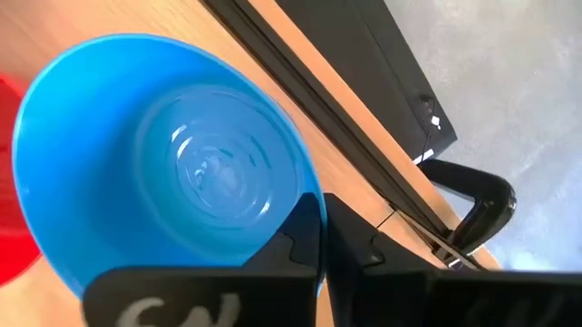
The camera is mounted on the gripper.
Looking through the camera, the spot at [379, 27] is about 23.4 inches away.
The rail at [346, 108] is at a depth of 9.2 inches.
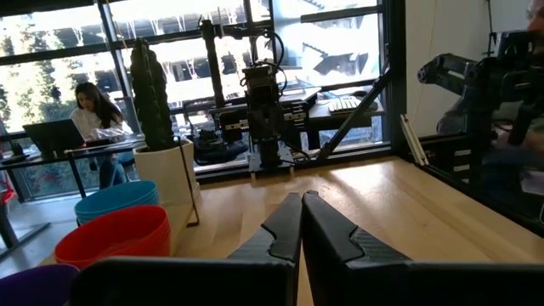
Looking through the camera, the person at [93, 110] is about 106.1 inches away.
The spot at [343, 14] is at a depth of 128.8 inches.
